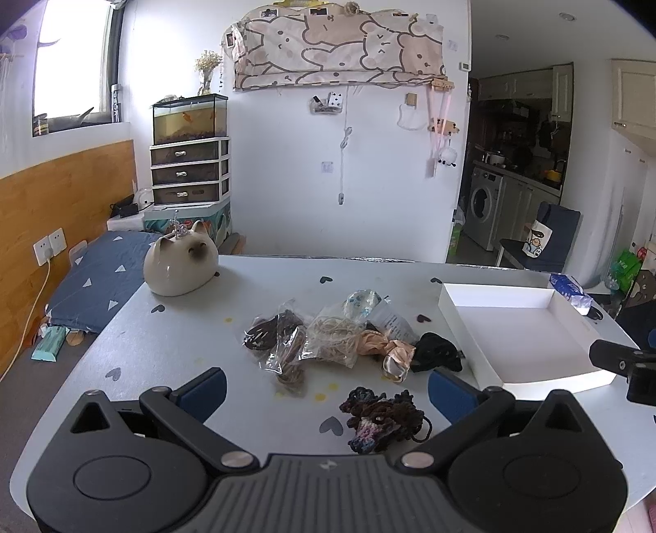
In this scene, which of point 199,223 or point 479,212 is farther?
point 479,212

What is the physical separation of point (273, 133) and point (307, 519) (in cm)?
150.7

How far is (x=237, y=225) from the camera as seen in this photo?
1529 mm

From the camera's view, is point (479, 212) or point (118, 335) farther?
point (479, 212)

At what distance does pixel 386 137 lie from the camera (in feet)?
4.245

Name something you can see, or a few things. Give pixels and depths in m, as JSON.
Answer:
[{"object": "beige satin scrunchie", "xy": [390, 353], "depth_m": 0.435}, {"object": "black scrunchie", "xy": [437, 353], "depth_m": 0.438}, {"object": "empty white box", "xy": [521, 328], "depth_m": 0.530}]

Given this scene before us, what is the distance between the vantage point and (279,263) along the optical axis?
0.728 meters

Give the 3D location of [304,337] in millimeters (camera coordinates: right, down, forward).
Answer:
(-35, 57, 465)

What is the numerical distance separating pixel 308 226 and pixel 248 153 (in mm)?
487

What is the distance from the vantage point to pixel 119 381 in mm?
374

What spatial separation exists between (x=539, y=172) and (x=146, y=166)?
3.298 meters

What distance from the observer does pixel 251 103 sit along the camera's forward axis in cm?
118.7

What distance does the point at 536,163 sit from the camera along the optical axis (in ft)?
7.908

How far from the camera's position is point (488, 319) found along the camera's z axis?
1.831 ft

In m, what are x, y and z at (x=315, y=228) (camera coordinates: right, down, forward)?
(-0.058, -0.363, 1.545)

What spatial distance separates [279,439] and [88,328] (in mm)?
775

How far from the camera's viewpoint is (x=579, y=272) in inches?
61.90

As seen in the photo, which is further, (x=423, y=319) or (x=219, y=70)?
(x=219, y=70)
